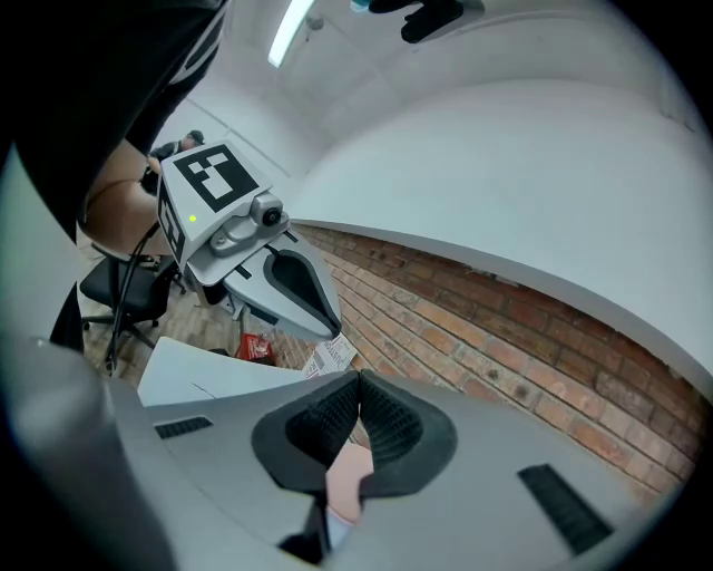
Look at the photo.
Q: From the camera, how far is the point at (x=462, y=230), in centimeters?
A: 41.2 cm
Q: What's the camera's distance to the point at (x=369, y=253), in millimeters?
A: 852 mm
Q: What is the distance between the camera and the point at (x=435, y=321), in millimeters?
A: 505 mm
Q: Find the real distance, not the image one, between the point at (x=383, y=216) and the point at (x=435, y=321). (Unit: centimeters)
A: 45.0 cm
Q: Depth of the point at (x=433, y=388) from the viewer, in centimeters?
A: 7.7 cm
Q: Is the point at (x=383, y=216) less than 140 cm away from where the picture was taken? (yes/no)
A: yes
